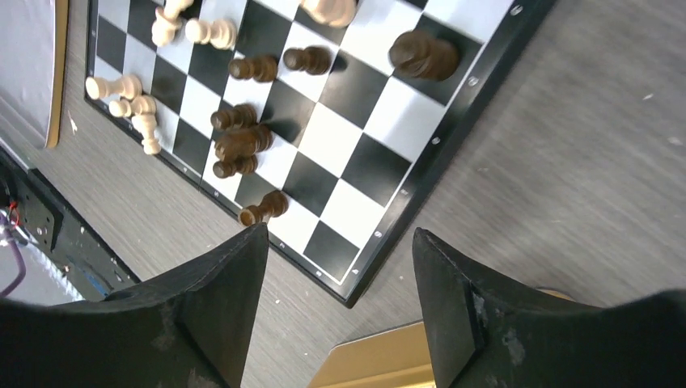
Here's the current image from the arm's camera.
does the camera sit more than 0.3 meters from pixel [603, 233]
No.
